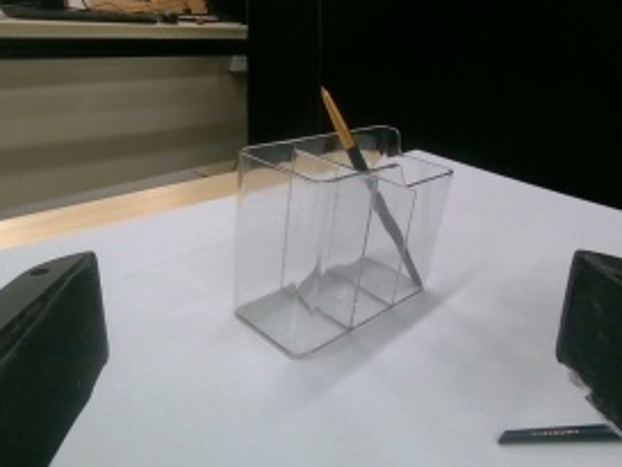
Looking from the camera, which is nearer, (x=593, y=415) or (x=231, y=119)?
(x=593, y=415)

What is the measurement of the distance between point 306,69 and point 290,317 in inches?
51.54

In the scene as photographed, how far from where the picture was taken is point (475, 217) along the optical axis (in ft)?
1.57

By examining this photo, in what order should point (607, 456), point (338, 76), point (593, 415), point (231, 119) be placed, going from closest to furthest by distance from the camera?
point (607, 456) < point (593, 415) < point (338, 76) < point (231, 119)

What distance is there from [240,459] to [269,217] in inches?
4.39

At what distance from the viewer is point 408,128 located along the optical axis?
1.43 metres

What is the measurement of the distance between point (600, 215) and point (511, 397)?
1.105 feet

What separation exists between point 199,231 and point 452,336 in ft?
0.67

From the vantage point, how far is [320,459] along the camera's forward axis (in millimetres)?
207

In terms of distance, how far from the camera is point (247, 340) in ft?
0.90

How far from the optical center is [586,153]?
1112mm

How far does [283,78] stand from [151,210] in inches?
41.56

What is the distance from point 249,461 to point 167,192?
0.36 metres

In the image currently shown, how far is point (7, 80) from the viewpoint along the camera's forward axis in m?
1.28

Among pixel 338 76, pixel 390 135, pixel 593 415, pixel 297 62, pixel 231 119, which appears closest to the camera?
pixel 593 415

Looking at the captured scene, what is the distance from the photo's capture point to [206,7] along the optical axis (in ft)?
6.88

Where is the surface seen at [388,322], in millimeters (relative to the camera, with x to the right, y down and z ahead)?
(47, 55, 306)

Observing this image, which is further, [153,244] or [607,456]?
[153,244]

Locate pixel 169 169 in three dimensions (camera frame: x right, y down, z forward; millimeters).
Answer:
(-514, -232, 1772)

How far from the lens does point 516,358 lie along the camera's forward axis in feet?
0.94

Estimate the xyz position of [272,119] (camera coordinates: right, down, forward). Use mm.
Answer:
(-117, -337, 1466)

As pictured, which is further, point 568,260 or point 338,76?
point 338,76

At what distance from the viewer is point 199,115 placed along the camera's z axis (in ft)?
5.87
